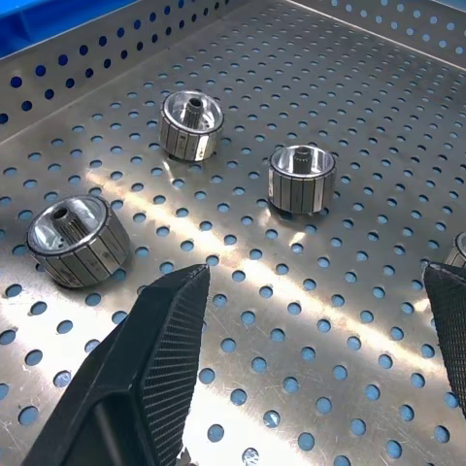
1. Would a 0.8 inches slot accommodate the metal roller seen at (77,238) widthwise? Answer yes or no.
no
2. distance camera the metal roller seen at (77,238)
about 7.2 inches
